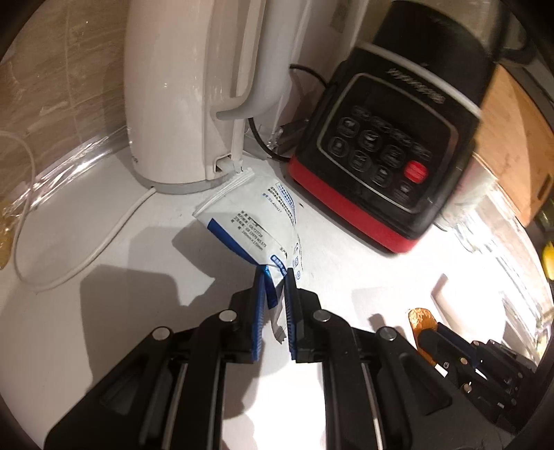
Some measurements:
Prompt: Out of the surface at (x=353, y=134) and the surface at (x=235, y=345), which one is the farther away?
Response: The surface at (x=353, y=134)

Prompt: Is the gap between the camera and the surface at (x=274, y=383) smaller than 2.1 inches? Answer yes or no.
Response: No

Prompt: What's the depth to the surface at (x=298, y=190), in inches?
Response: Around 10.2 inches

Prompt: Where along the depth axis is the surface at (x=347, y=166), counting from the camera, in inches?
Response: Around 7.8 inches

